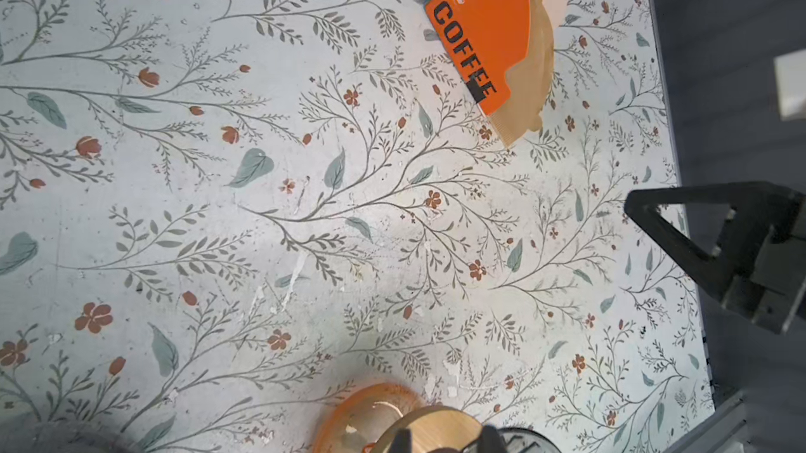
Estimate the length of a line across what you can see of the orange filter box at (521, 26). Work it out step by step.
Physical size ≈ 10.9 cm
Opposite edges: (454, 65), (566, 1)
Size in pixels = √((566 − 454)² + (65 − 1)²) = 129 px
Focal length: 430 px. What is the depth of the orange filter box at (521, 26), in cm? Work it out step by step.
Distance from the camera = focal length × physical size / size in pixels = 430 × 10.9 / 129 = 36.3 cm
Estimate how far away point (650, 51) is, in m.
0.605
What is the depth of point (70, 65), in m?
0.253
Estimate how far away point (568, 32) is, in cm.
51.2
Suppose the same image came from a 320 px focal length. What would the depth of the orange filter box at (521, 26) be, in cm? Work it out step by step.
Distance from the camera = focal length × physical size / size in pixels = 320 × 10.9 / 129 = 27.0 cm
